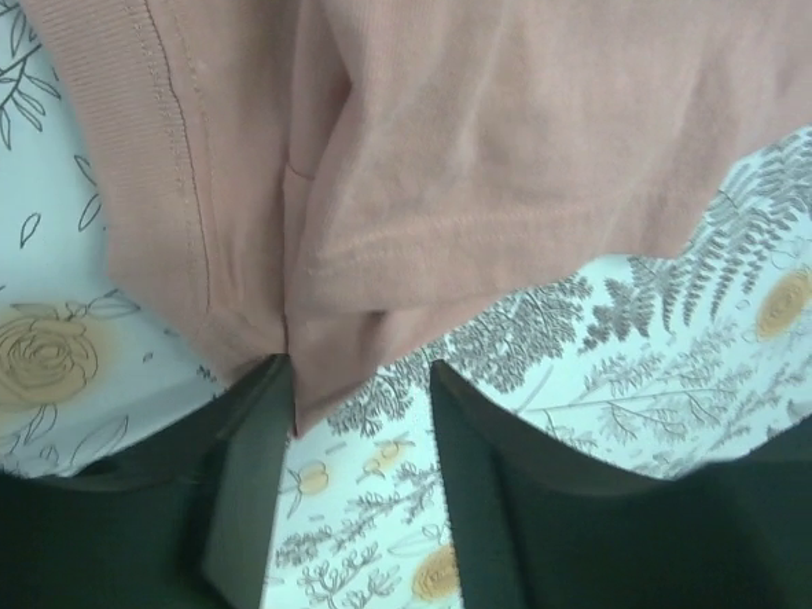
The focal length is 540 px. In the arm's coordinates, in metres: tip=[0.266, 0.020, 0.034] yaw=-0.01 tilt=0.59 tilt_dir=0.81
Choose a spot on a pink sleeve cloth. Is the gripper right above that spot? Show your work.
Pink sleeve cloth: pixel (342, 157)
Where the gripper would land: (349, 359)
Error right in the image ≈ -0.005 m
Error up in the image ≈ 0.058 m
Image right, in the arm's axes = (cos(yaw), sin(yaw)) = (cos(-0.01), sin(-0.01)) = (1.000, -0.010)
Image up, in the arm's axes = (-sin(yaw), cos(yaw)) = (0.010, 1.000)
Move = error right · image right + error up · image up = -0.005 · (1.000, -0.010) + 0.058 · (0.010, 1.000) = (-0.004, 0.058) m
Goal = tip + move = (0.266, 0.020) + (-0.004, 0.058) = (0.262, 0.078) m
Length of the move = √((-0.004)² + 0.058²) = 0.058 m
Lined up (within 0.02 m)? 0.058 ≥ 0.02, so no
